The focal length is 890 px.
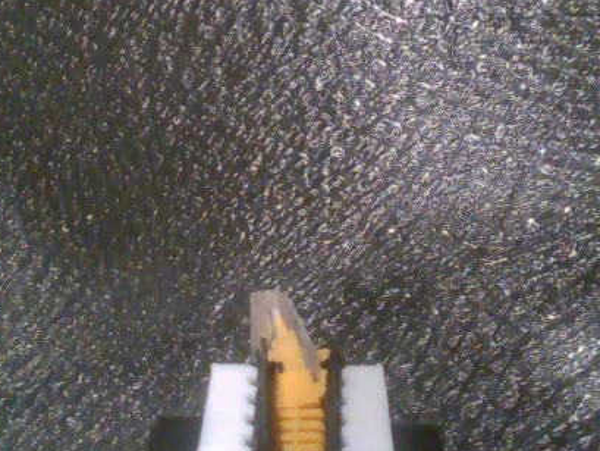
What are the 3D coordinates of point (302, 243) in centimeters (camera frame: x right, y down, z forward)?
(0.1, 0.7, 33.5)

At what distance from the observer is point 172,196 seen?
349mm

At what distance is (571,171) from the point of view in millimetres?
319

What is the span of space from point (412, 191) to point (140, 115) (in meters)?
0.114

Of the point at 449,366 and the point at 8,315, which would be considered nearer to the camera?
the point at 449,366

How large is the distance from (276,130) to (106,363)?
0.111m

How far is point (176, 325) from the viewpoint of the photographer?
1.123 feet

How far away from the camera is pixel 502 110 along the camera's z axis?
1.071 feet

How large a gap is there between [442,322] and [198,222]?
3.94 inches

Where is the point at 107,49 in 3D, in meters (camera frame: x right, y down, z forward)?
(-0.078, -0.072, 0.362)

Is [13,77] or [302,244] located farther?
[13,77]

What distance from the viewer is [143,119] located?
356 millimetres

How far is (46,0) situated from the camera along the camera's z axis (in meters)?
0.370

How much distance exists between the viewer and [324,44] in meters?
0.343

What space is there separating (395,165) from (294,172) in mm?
39

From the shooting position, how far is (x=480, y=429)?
1.021ft

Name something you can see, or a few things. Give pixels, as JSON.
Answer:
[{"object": "cable", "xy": [292, 417]}]
